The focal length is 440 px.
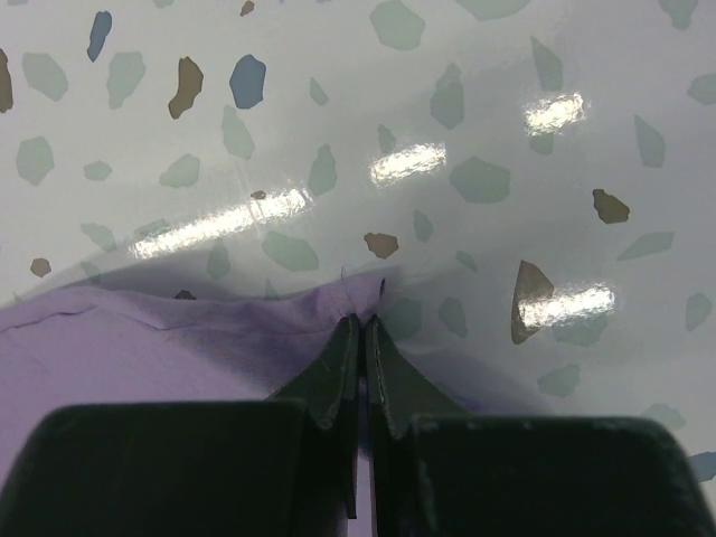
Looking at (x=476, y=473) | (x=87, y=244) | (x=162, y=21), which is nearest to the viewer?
(x=476, y=473)

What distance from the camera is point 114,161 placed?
15.5cm

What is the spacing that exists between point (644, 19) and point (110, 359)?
8.31 inches

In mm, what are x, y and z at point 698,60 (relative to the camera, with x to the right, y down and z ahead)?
(85, -55, 111)

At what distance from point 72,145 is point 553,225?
0.547 ft

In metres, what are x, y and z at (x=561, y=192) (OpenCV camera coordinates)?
(0.056, -0.024, 0.127)

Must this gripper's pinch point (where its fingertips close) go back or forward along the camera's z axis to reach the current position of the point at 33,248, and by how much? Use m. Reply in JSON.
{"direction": "forward", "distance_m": 0.025}

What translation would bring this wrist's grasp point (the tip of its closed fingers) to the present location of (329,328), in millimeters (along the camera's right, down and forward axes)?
(-12, 1, 6)

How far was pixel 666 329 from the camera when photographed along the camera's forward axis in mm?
132

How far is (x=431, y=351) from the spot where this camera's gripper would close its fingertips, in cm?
2.5

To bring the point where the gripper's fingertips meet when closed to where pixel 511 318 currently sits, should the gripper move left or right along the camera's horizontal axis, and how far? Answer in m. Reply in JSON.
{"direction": "right", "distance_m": 0.048}

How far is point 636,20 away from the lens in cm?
11.1

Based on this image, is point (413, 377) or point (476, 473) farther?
point (413, 377)

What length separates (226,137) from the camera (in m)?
0.144

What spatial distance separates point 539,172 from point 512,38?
0.122 feet

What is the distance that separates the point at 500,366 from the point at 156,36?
15.5 cm

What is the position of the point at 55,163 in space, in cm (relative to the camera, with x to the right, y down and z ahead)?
(-11.5, -4.1, 16.0)

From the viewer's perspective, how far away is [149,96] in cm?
14.5

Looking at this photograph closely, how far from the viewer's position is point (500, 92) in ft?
0.403

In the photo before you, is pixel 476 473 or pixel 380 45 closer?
pixel 476 473

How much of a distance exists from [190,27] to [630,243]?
0.148 meters

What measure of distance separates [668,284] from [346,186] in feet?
0.332

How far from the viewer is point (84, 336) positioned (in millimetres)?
175

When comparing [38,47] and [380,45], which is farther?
[38,47]

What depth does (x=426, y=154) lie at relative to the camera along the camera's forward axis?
132 millimetres

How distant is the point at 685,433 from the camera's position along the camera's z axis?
141 millimetres

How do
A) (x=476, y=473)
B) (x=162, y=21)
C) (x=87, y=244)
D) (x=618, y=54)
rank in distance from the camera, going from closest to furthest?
(x=476, y=473) → (x=618, y=54) → (x=162, y=21) → (x=87, y=244)
